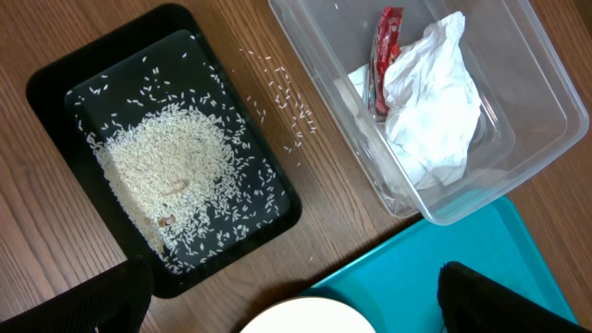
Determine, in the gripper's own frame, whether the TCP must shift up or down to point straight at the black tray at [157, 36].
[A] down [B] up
B
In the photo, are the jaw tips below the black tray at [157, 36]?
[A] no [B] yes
B
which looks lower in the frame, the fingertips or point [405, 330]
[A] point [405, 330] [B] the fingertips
A
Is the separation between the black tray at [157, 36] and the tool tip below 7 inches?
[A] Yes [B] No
B
